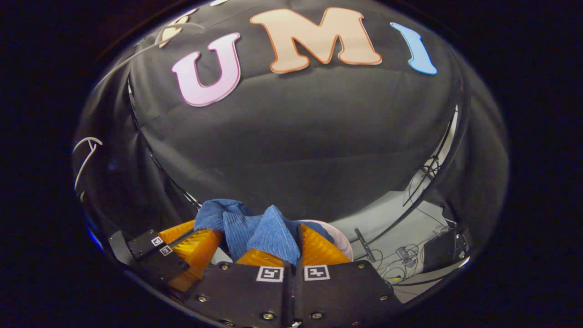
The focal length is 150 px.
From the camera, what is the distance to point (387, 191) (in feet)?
2.36

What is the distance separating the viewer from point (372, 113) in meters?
0.40

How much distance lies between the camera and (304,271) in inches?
2.45

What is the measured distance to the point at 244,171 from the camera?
55.5 centimetres

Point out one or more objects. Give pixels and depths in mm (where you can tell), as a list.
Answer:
- garment [268, 230]: 112 mm
- white hanger [85, 154]
- dark box [439, 250]

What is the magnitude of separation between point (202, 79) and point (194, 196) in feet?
2.22

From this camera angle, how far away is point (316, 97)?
1.284 ft

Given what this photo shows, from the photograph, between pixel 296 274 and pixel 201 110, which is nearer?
pixel 296 274

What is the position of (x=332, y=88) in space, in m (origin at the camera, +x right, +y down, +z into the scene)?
(0.120, -0.272, 0.368)

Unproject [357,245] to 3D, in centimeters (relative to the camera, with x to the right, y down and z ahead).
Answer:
(44.3, 60.5, 80.0)

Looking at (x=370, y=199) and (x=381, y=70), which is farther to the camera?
(x=370, y=199)

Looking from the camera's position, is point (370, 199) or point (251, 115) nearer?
point (251, 115)

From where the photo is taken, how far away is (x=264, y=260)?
8.1 centimetres

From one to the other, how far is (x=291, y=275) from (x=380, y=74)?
1.820 feet

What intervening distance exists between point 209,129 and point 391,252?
50.72 inches

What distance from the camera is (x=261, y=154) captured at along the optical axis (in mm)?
512

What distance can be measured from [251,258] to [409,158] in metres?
0.73

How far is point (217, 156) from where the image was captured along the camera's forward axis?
0.51 metres
